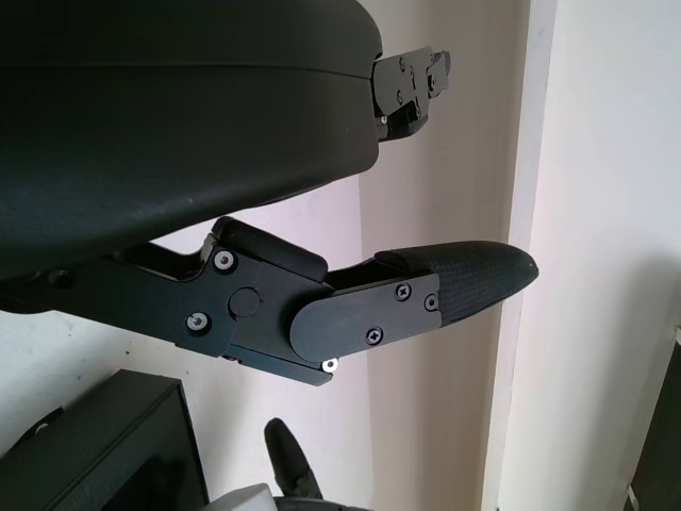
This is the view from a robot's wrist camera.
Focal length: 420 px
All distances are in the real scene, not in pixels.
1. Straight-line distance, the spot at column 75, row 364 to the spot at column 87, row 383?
0.4 inches
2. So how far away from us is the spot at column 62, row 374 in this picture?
5.6 inches
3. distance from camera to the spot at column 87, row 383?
5.9 inches
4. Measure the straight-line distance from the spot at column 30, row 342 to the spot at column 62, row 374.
0.7 inches
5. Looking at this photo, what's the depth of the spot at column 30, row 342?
5.2 inches
